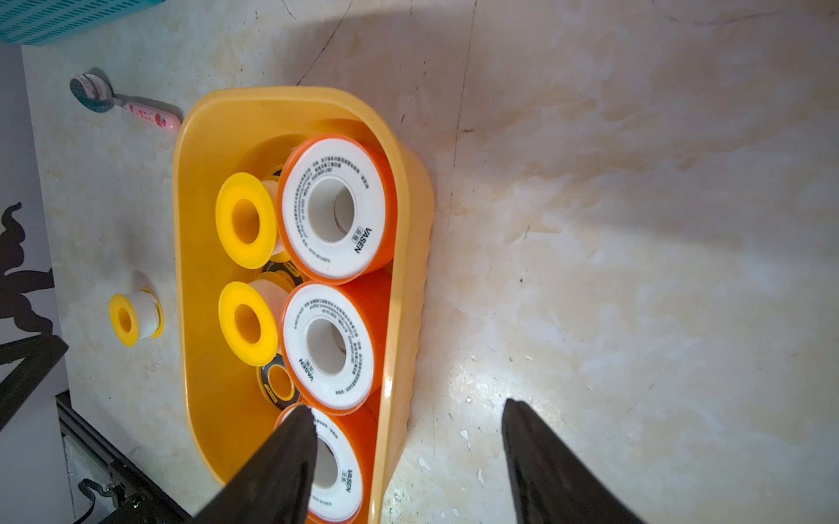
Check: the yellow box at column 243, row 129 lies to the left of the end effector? Yes
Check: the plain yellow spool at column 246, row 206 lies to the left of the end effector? Yes
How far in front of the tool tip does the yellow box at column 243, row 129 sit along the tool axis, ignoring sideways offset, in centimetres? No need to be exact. 14
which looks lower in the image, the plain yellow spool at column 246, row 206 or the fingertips The fingertips
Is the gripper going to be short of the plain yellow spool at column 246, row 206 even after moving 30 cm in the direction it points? No
